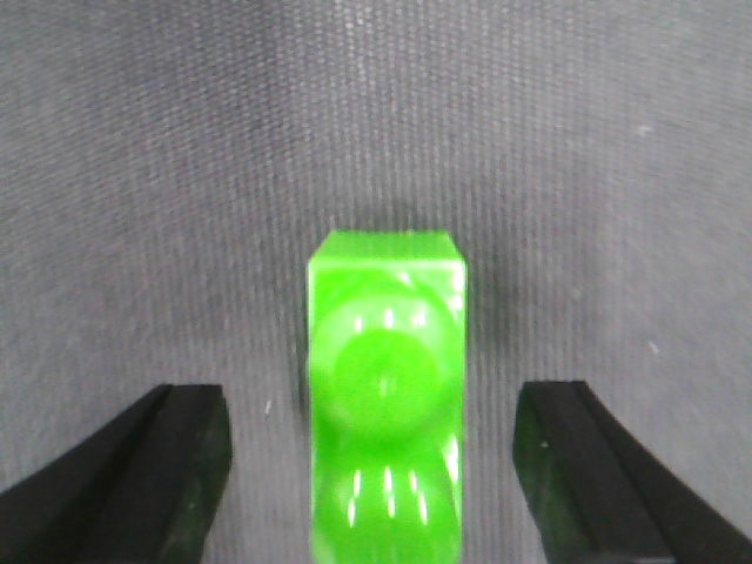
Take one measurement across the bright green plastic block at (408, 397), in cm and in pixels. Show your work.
Physical span: about 2.9 cm
Endpoints: (311, 397), (462, 397)
Span in pixels = 462 - 311 = 151 px
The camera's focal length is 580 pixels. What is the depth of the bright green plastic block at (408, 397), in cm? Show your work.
Distance = focal length * physical span / span in pixels = 580 * 2.9 / 151 = 11.1 cm
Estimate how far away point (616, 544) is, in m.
0.068
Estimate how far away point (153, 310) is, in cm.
15.0
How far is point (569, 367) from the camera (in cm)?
15.3
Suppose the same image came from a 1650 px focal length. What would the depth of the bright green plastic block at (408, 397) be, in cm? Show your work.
Distance = focal length * physical span / span in pixels = 1650 * 2.9 / 151 = 31.7 cm
